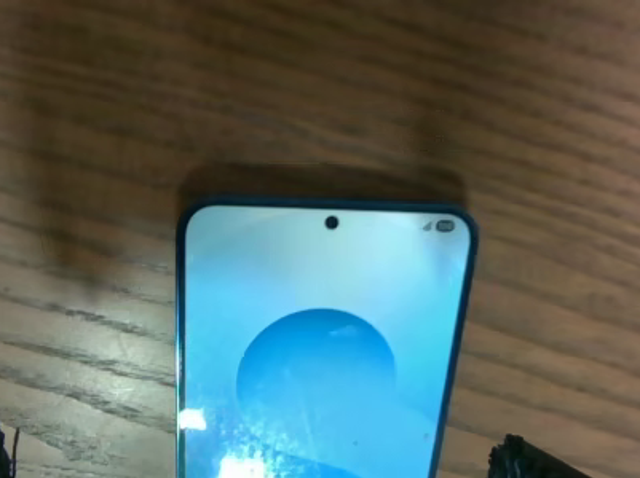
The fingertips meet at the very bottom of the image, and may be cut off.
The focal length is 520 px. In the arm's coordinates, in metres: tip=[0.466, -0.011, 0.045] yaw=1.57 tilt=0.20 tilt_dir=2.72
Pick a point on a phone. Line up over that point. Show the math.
Phone: pixel (324, 286)
Spot straight below the gripper: (231, 373)
Error right in the image ≈ 0.023 m
Error up in the image ≈ 0.024 m
Image right, in the arm's axes = (cos(yaw), sin(yaw)) = (cos(1.57), sin(1.57)) = (0.001, 1.000)
Image up, in the arm's axes = (-sin(yaw), cos(yaw)) = (-1.000, 0.001)
Move = error right × image right + error up × image up = 0.023 × (0.001, 1.000) + 0.024 × (-1.000, 0.001) = (-0.024, 0.023) m
Goal = tip + move = (0.466, -0.011) + (-0.024, 0.023) = (0.442, 0.012) m
Length of the move = √((-0.024)² + 0.023²) = 0.033 m
Lined up before moving (within 0.02 m)? 0.033 ≥ 0.02, so no
